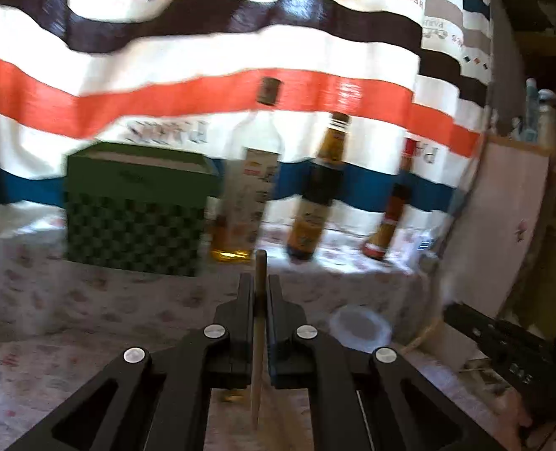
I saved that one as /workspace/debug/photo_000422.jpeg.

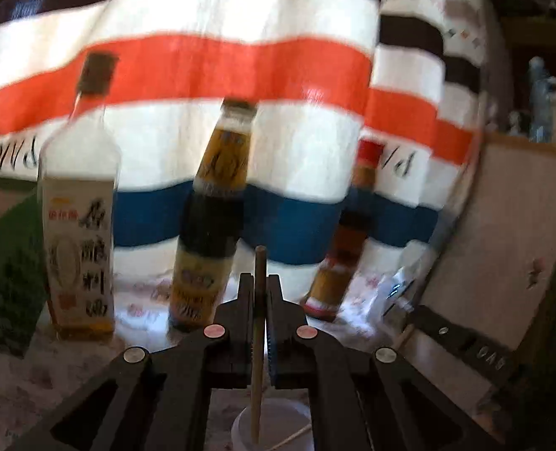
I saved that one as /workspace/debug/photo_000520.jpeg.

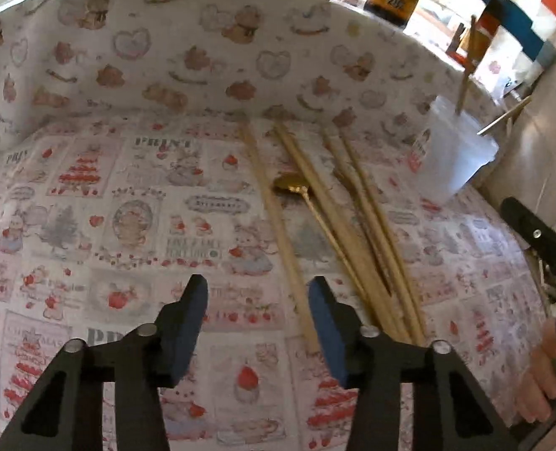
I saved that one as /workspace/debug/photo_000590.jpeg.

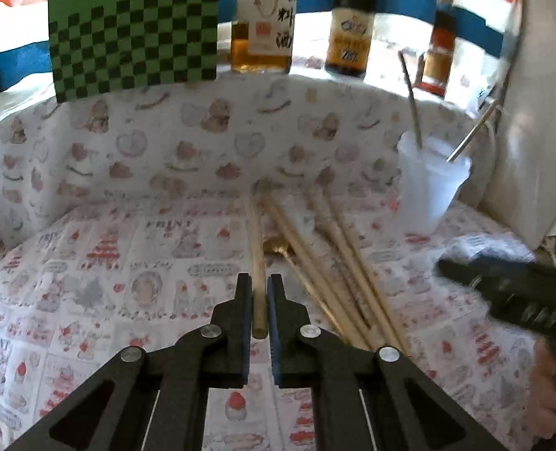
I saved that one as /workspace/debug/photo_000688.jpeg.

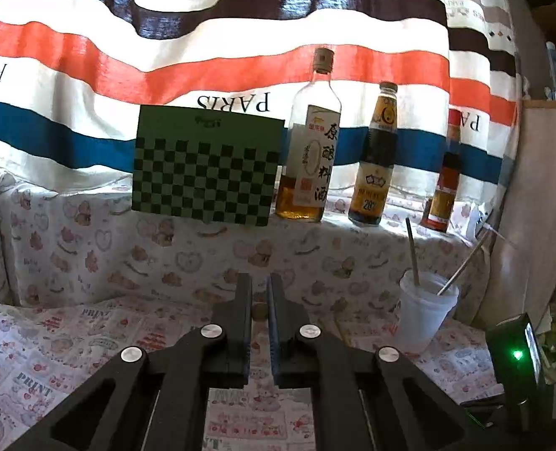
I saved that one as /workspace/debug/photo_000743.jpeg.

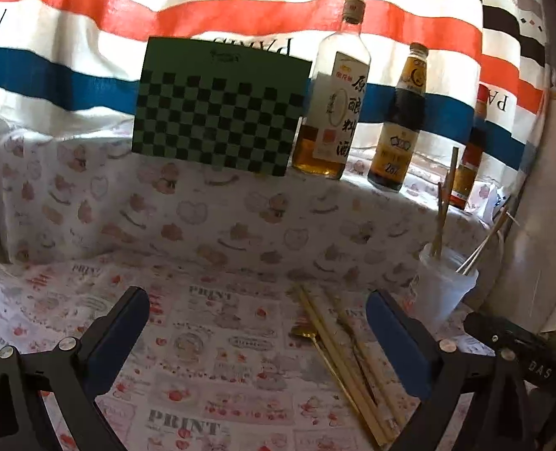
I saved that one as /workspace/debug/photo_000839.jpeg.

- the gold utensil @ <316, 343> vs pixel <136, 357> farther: The gold utensil @ <316, 343>
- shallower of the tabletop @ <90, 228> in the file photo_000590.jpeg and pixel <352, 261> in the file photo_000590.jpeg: The tabletop @ <90, 228> in the file photo_000590.jpeg
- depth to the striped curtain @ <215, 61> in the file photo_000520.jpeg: 20 cm
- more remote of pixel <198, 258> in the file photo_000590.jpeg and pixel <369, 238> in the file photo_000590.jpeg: Pixel <369, 238> in the file photo_000590.jpeg
